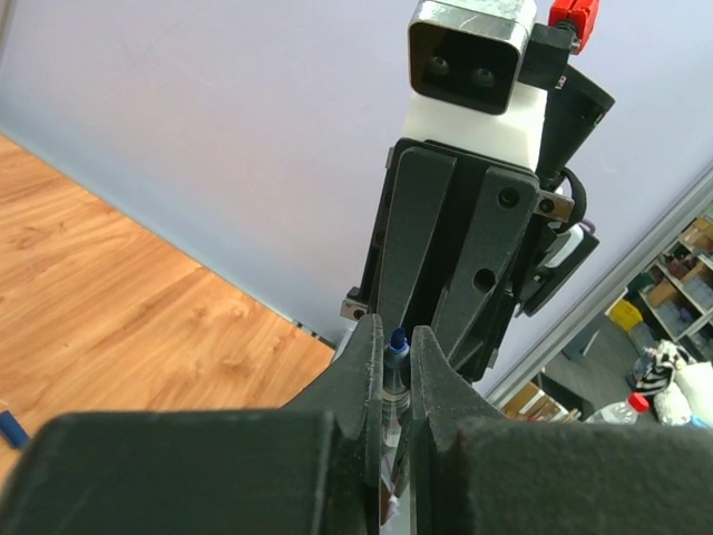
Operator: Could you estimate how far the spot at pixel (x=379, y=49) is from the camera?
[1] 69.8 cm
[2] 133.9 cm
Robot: [1] 69.8 cm
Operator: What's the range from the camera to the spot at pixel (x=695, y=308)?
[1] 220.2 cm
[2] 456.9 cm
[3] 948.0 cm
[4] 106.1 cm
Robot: [2] 456.9 cm
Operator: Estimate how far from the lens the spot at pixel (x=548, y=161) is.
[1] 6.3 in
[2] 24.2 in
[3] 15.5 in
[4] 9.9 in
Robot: [4] 9.9 in
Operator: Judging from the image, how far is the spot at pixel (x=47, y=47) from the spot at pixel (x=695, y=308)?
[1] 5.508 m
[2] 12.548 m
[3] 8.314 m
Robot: [1] 5.508 m
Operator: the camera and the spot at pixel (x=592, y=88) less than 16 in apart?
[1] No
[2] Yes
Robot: [2] Yes
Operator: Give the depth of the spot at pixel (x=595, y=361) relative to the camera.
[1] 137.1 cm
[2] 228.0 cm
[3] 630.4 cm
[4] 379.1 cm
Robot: [4] 379.1 cm
